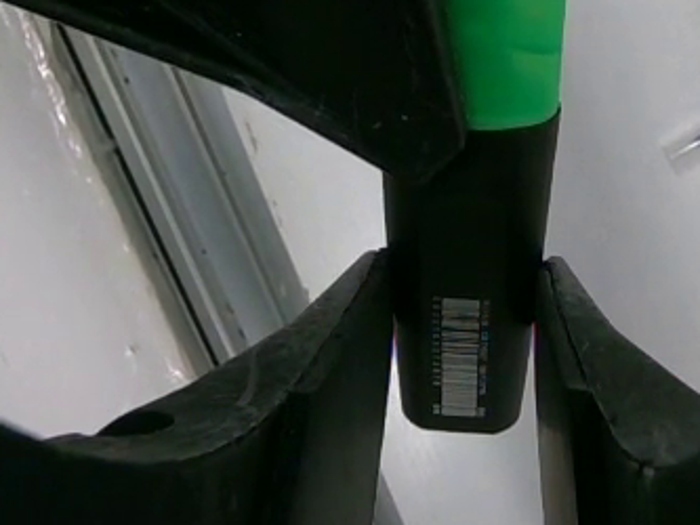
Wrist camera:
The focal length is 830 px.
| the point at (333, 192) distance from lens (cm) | 36.8 |
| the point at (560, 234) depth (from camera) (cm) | 34.6 |
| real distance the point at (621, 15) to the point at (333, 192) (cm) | 14.4 |
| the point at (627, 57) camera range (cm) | 31.3 |
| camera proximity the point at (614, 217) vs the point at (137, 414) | point at (137, 414) |
